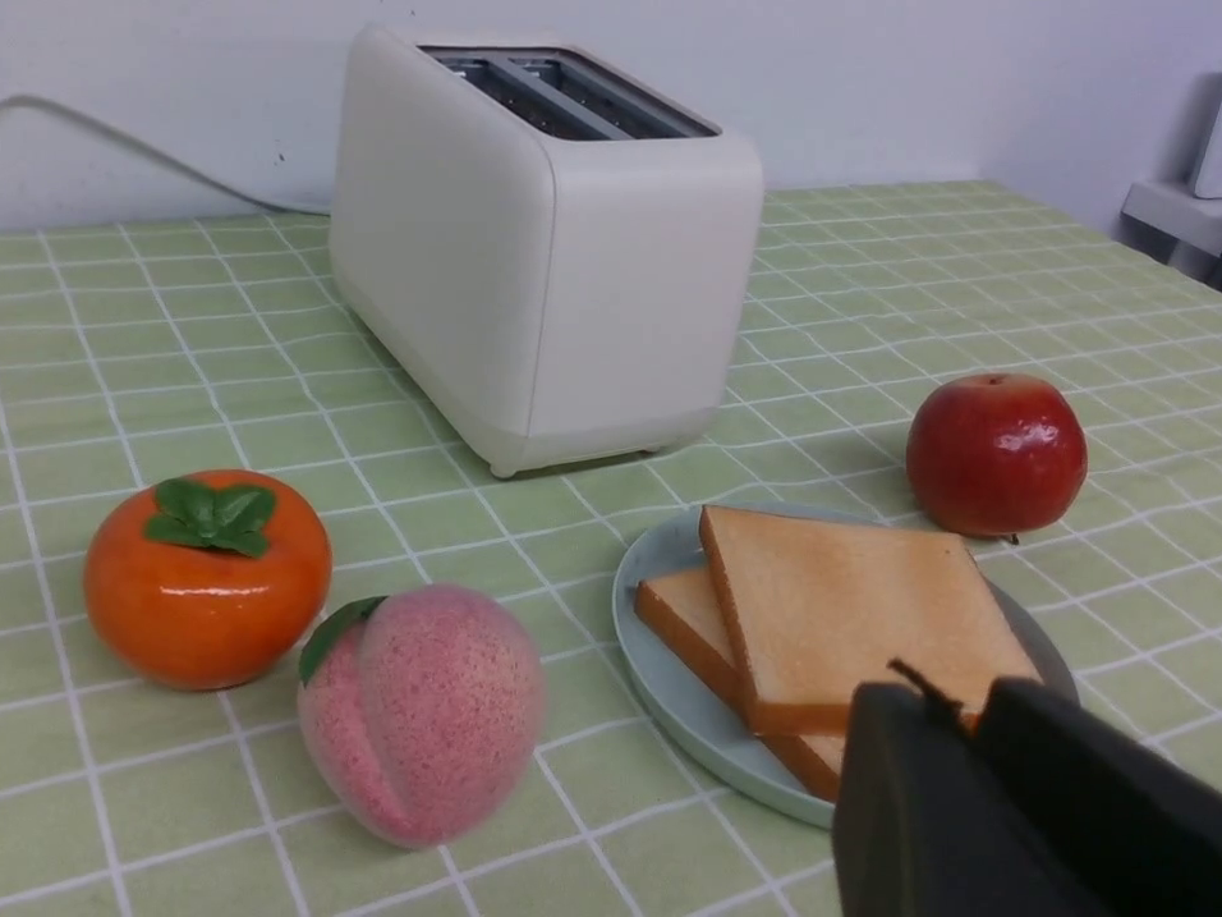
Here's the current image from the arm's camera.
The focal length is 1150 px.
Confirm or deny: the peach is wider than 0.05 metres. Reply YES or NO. YES
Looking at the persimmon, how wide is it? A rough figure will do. around 0.08 metres
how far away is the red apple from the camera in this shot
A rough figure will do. around 0.52 metres
